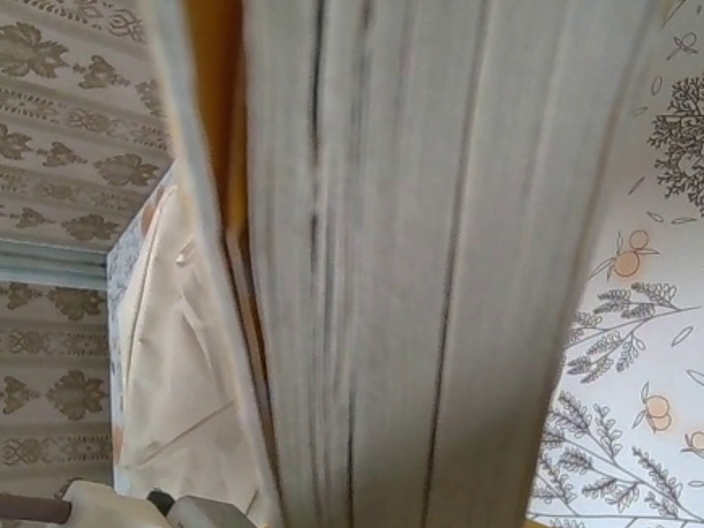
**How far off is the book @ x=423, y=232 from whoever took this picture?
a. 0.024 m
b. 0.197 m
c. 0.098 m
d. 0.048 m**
d

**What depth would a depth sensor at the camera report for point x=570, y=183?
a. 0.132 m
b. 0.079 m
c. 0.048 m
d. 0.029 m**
c

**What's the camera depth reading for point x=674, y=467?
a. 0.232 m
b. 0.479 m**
a

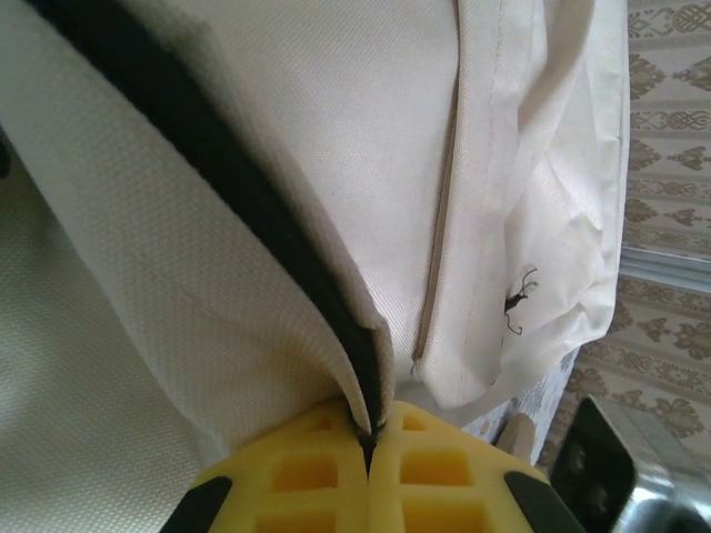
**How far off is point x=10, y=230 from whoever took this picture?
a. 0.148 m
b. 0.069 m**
b

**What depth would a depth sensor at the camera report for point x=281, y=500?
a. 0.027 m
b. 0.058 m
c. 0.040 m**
b

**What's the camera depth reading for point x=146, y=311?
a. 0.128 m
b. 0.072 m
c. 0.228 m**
b

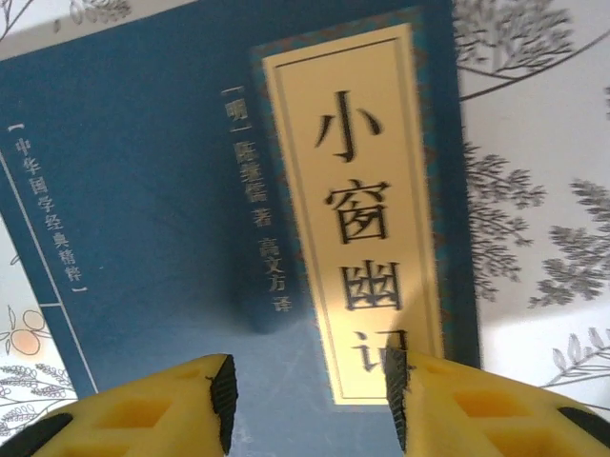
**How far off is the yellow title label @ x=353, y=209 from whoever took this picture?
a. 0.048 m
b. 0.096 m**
b

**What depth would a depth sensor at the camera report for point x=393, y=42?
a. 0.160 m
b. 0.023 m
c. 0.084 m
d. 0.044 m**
c

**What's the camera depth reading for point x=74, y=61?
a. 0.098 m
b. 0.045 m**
a

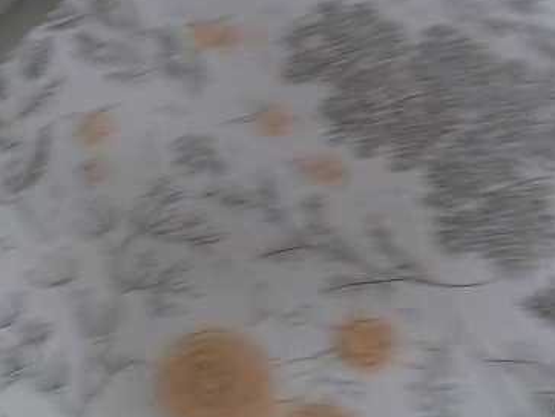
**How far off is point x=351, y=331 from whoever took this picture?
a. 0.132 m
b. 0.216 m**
b

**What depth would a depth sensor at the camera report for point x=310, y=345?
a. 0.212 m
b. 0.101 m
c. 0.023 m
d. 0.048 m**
a

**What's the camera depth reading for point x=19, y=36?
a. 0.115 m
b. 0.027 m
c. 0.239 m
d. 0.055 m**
c

